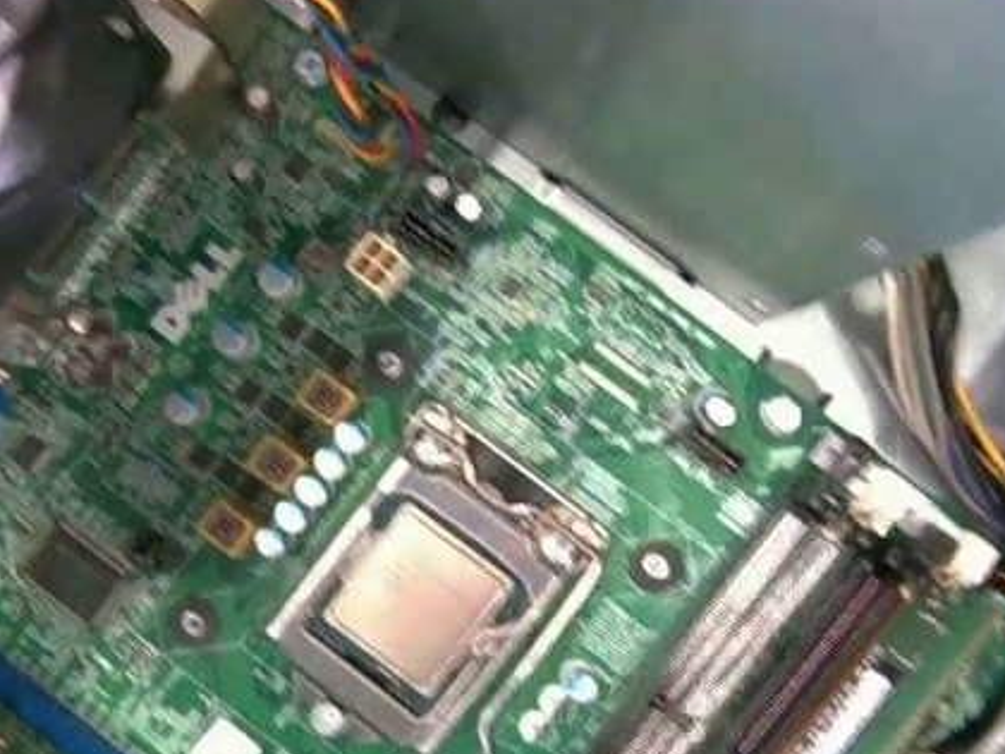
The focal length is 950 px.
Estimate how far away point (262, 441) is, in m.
0.212
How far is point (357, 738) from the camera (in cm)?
21.5
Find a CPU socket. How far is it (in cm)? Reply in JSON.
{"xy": [458, 563], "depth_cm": 21.1}
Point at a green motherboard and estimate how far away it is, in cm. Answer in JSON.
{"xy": [362, 487], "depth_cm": 21.4}
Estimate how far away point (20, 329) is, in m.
0.211
